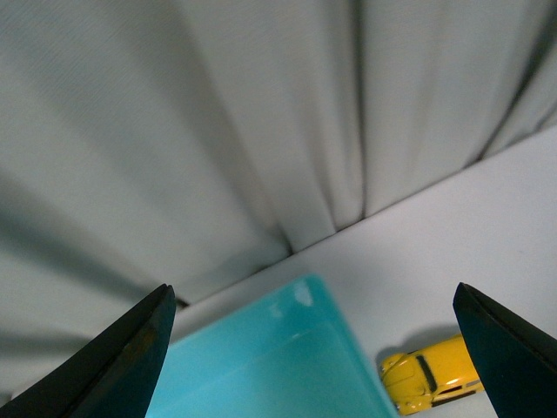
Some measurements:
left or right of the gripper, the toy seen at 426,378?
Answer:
right
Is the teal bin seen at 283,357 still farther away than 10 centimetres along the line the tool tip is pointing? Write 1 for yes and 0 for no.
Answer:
1
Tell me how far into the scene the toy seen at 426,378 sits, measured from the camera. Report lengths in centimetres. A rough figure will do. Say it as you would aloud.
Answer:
twenty-eight centimetres
